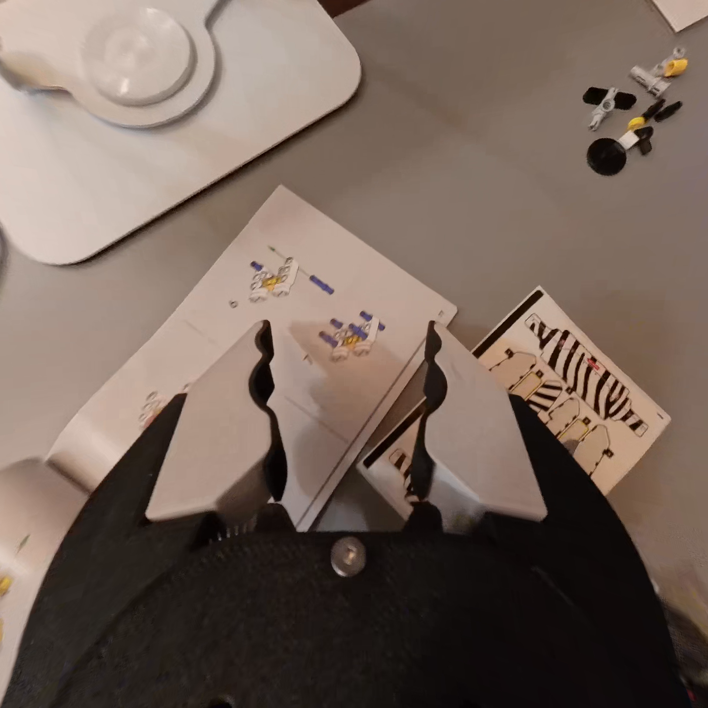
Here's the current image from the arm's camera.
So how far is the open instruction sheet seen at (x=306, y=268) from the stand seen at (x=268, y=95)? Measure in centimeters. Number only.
10.9
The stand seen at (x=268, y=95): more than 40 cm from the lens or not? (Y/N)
N
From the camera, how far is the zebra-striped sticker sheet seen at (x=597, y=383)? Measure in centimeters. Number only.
16.8
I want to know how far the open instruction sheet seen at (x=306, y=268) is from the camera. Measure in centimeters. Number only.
16.9
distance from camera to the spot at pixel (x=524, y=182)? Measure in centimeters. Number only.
18.1
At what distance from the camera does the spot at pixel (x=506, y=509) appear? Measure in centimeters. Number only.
6.1
